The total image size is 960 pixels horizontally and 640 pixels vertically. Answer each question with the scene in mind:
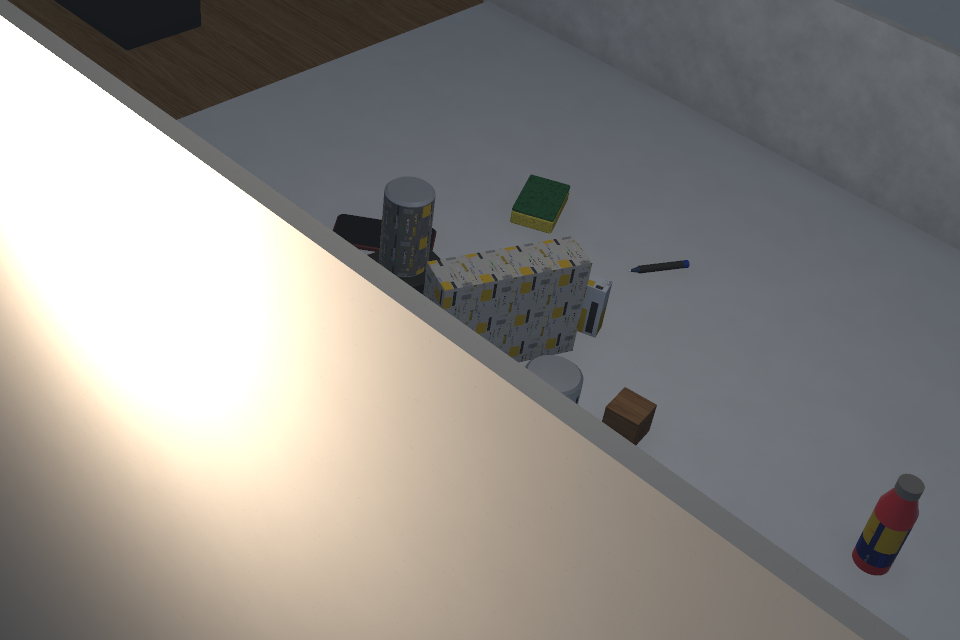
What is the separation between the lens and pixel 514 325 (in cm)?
157.9

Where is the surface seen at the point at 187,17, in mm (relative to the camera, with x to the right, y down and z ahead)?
(-947, -980, 3866)

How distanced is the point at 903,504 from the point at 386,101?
1.158 metres

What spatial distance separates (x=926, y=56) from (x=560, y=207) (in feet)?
2.022

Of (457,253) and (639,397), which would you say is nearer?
(639,397)

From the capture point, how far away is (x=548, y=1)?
7.687 feet

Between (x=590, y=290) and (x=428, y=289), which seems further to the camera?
(x=590, y=290)

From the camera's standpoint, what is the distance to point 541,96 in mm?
2185

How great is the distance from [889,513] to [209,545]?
2.499 ft

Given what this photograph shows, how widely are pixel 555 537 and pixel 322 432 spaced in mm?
255

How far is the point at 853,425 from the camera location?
1.616 metres

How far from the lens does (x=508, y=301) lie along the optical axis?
1.544 meters

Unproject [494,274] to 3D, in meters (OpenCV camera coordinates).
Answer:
(0.018, -0.058, 1.518)

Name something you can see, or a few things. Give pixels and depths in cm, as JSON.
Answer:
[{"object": "bottle", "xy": [889, 526], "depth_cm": 136.9}, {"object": "box", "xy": [516, 295], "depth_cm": 154.3}]

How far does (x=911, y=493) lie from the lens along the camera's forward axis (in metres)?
1.339

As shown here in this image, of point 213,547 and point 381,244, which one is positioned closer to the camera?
point 213,547

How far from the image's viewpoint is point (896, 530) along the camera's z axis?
53.88 inches

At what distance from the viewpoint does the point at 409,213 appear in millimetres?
1515
